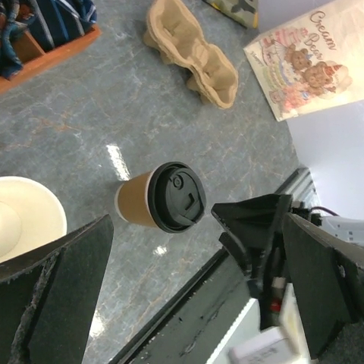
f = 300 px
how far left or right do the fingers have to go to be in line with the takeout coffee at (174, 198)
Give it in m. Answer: left: 0.028 m
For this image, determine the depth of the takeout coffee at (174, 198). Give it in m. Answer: 0.349 m
